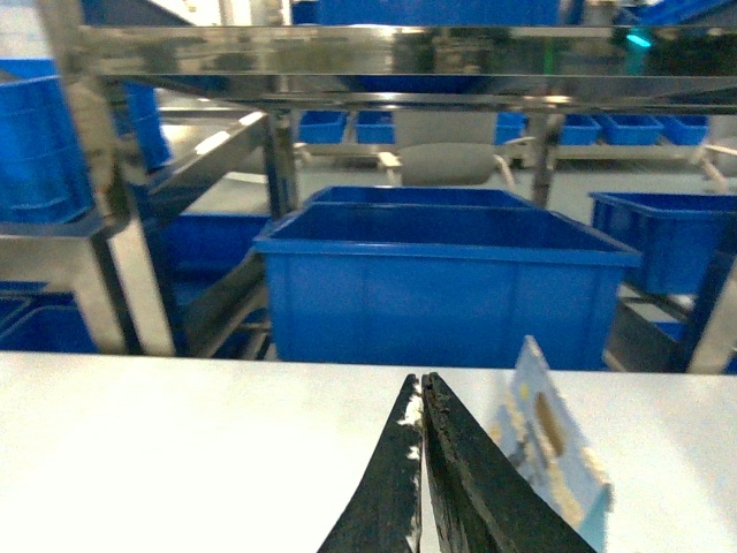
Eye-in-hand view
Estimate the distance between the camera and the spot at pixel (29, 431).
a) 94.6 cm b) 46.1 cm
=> b) 46.1 cm
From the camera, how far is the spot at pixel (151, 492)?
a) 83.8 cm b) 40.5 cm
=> b) 40.5 cm
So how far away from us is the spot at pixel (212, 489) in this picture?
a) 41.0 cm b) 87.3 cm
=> a) 41.0 cm
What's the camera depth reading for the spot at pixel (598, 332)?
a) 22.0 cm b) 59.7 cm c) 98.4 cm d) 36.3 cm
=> b) 59.7 cm
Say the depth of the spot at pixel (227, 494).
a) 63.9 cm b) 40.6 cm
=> b) 40.6 cm
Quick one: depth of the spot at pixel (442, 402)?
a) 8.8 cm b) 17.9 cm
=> a) 8.8 cm
